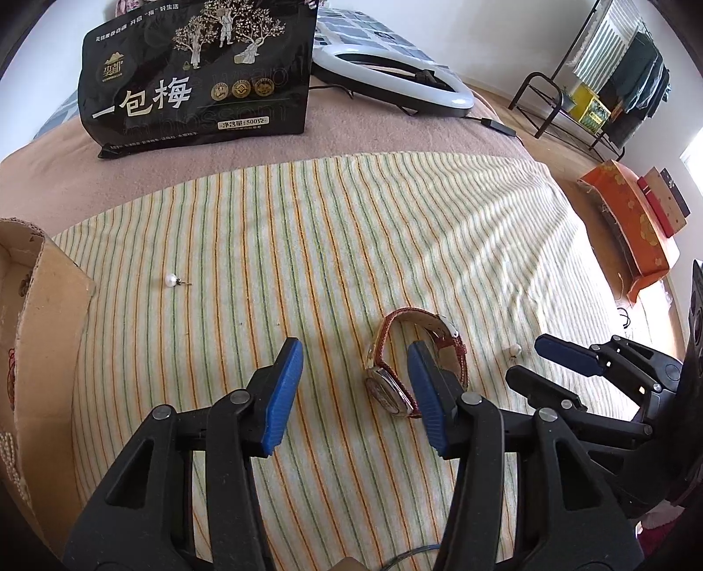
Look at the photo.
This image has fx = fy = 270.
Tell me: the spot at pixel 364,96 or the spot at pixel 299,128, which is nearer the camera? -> the spot at pixel 299,128
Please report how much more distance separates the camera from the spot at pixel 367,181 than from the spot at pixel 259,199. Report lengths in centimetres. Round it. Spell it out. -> three centimetres
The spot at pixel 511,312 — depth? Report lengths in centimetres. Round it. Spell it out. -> eighteen centimetres
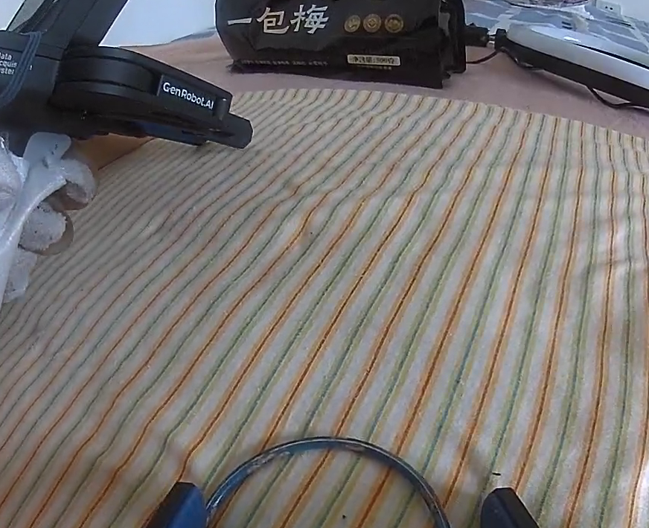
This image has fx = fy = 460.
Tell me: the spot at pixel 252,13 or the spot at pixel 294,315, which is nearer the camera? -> the spot at pixel 294,315
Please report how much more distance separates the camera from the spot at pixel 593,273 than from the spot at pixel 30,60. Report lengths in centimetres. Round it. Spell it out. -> four centimetres
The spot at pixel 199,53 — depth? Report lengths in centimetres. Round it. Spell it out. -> fifty-six centimetres
